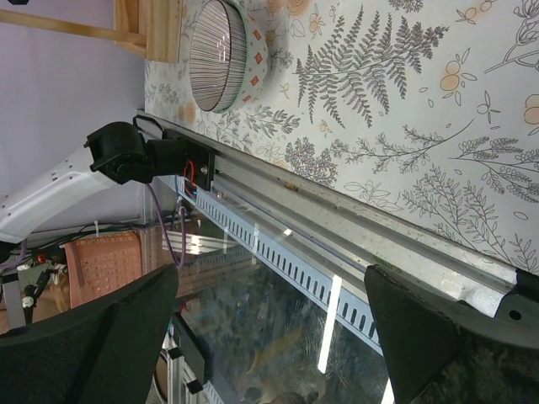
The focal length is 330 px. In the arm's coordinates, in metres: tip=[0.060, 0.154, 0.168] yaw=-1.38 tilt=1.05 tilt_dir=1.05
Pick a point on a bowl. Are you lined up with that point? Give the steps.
Bowl: at (242, 41)
Spot straight below the gripper: (447, 195)
Offset right in the picture ≈ -0.188 m
Offset up in the picture ≈ 0.128 m
Picture right, in the arm's axes = (cos(yaw), sin(yaw)) = (cos(-1.38), sin(-1.38)) = (0.190, -0.982)
Picture up, in the arm's axes = (-sin(yaw), cos(yaw)) = (0.982, 0.190)
Move = offset right × picture right + offset up × picture up = -0.188 × (0.190, -0.982) + 0.128 × (0.982, 0.190) = (0.090, 0.209) m
Target = tip + move = (0.060, 0.154) + (0.090, 0.209) = (0.150, 0.363) m
Distance to move = √(0.090² + 0.209²) = 0.228 m
Lined up (within 0.02 m)? 0.228 ≥ 0.02, so no
